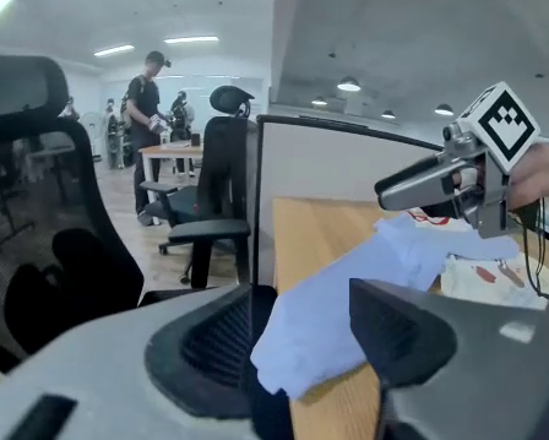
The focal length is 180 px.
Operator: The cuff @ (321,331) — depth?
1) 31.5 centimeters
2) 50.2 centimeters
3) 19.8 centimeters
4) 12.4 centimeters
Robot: 3)
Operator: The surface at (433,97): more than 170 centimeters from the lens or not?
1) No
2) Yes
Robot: 2)
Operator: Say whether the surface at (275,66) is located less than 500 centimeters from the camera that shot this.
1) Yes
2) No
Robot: 1)
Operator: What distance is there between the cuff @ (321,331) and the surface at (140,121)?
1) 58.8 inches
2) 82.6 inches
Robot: 2)
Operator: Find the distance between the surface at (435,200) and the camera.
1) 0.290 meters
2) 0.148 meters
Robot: 2)
